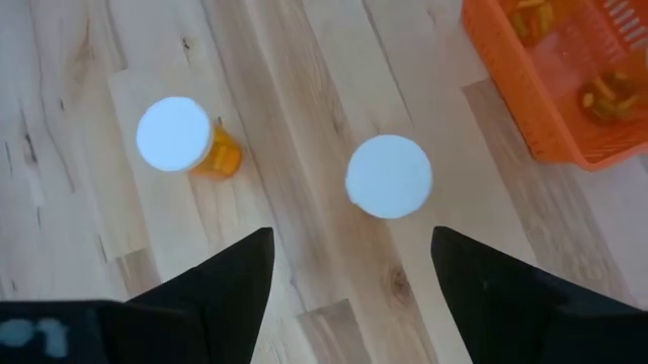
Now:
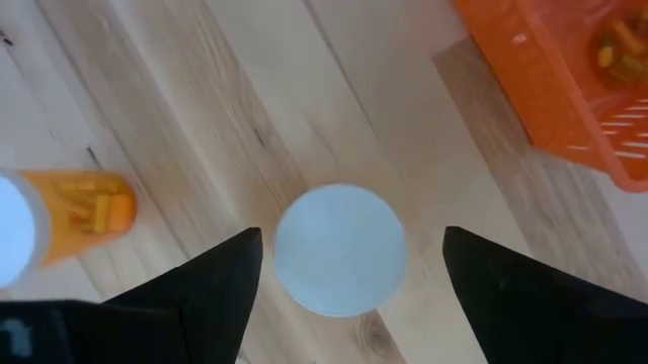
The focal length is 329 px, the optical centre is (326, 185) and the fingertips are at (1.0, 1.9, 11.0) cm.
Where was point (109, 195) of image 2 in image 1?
[228, 147]
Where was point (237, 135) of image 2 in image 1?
[320, 124]
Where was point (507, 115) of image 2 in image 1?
[515, 135]
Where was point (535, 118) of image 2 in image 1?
[532, 134]
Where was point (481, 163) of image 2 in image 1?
[492, 166]
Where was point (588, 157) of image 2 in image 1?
[563, 152]
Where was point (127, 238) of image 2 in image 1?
[230, 180]
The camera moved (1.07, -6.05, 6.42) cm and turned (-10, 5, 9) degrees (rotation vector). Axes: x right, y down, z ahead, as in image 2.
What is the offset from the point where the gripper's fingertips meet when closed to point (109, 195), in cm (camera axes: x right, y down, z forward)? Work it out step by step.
Match in image 1: (228, 147)
Lens distortion: small
Corrected for the turn = (228, 147) rotated by (10, -5, -9) degrees = (182, 105)
Shift in y = 105 − 195 = -90 px
Pixels from centre = 105 − 185 = -80 px
Depth = (focal length × move down − pixels from centre × move ahead) / shift = (329 × (-6.05) − (-80) × 6.42) / (-90) = (-1990.45 − (-513.6)) / (-90) = -1476.85 / (-90) = 16.4 cm
Right of the camera = (x − centre x) × depth / focal length = (109 − 326) × 16.4 / 329 = -10.8 cm
Down from the camera = (y − centre y) × depth / focal length = (195 − 185) × 16.4 / 329 = 0.5 cm
From the fingertips = (right, down, depth) − fingertips = (-10.8, 0.5, 16.4) − (1.0, 1.9, 11.0) = (-11.8, -1.4, 5.4) cm
Between the fingers? no
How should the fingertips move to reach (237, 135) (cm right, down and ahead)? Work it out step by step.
Match in image 1: (320, 124)
Lens distortion: small
Corrected for the turn = (320, 124) rotated by (10, -5, -9) degrees = (275, 66)
Shift in y = 66 − 135 = -69 px
Pixels from centre = 66 − 185 = -119 px
Depth = (focal length × move down − pixels from centre × move ahead) / shift = (329 × (-6.05) − (-119) × 6.42) / (-69) = (-1990.45 − (-763.98)) / (-69) = -1226.47 / (-69) = 17.8 cm
Right of the camera = (x − centre x) × depth / focal length = (237 − 326) × 17.8 / 329 = -4.8 cm
Down from the camera = (y − centre y) × depth / focal length = (135 − 185) × 17.8 / 329 = -2.7 cm
From the fingertips = (right, down, depth) − fingertips = (-4.8, -2.7, 17.8) − (1.0, 1.9, 11.0) = (-5.8, -4.6, 6.8) cm
Between the fingers? no
